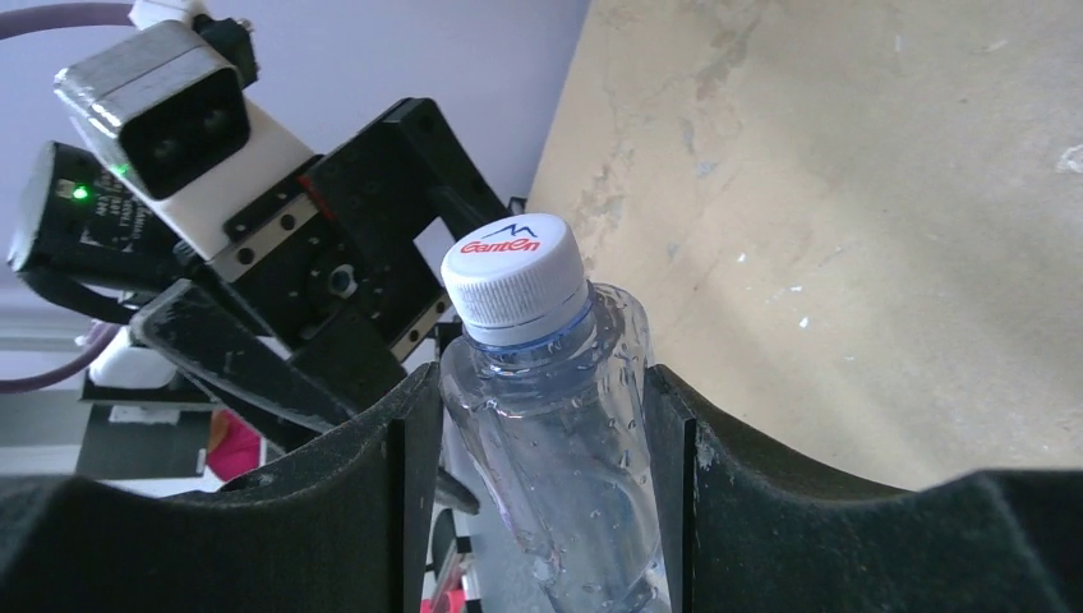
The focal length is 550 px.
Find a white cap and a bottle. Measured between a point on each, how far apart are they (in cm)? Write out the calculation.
White cap: at (512, 275), depth ≈ 11.3 cm
Bottle: at (543, 364), depth ≈ 12.2 cm
Difference across the image ≈ 2.0 cm
Depth difference = 12.2 − 11.3 = 0.9 cm
Distance = √(difference across the image² + depth difference²) = √(2.0² + 0.9²) = 2.2 cm
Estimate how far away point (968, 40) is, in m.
0.252
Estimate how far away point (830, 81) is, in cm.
32.2
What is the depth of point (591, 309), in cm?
12.9
